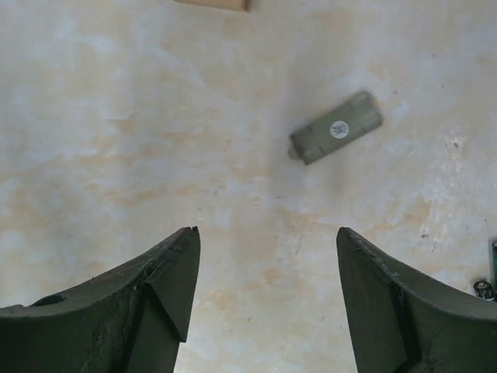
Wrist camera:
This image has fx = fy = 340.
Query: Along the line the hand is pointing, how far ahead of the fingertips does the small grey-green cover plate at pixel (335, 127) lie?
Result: 8.8 cm
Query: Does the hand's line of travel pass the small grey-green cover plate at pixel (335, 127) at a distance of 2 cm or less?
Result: No
